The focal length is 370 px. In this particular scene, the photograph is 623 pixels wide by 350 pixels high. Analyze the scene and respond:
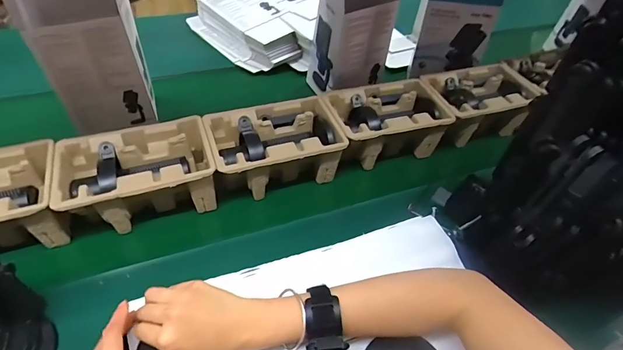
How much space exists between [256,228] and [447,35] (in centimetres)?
58.2

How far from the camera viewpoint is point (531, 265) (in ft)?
1.84

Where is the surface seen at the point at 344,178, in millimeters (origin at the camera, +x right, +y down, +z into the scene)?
(65, 6, 725)

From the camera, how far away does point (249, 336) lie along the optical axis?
358mm

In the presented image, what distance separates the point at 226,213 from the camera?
694mm

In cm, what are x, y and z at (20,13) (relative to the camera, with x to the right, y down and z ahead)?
(-46.0, -25.6, 58.0)

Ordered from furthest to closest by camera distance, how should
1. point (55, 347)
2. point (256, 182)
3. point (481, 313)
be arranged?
1. point (256, 182)
2. point (55, 347)
3. point (481, 313)

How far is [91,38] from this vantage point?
2.035 feet

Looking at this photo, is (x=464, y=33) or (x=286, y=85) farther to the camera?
(x=286, y=85)

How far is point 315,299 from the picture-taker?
375mm

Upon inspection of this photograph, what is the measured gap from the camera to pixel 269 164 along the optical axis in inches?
23.79

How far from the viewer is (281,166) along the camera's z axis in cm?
66.6

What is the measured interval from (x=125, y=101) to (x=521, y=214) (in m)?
0.70

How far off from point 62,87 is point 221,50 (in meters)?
0.43

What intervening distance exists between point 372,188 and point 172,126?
391 millimetres

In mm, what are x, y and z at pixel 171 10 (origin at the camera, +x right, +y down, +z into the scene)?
(-663, -779, 1735)

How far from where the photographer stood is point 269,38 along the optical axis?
0.91 m

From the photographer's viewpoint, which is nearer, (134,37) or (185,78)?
(134,37)

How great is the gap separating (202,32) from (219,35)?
0.06 m

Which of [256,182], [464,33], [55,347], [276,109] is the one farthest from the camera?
[464,33]

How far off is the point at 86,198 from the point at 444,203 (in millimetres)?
573

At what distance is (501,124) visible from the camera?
2.546ft

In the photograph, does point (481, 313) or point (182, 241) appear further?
point (182, 241)
